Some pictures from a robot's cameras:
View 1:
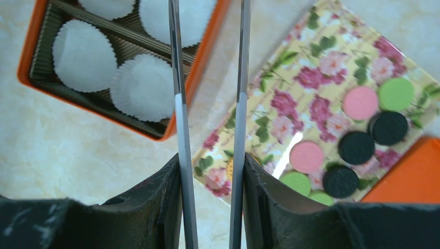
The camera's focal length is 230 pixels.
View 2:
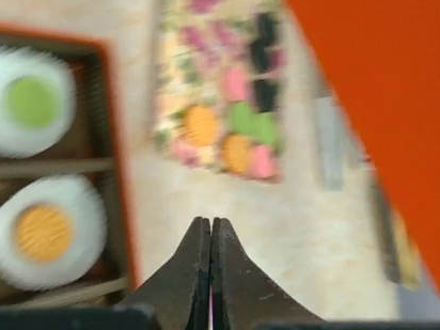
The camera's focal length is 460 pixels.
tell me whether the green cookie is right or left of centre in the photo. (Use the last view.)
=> left
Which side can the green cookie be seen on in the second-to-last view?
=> right
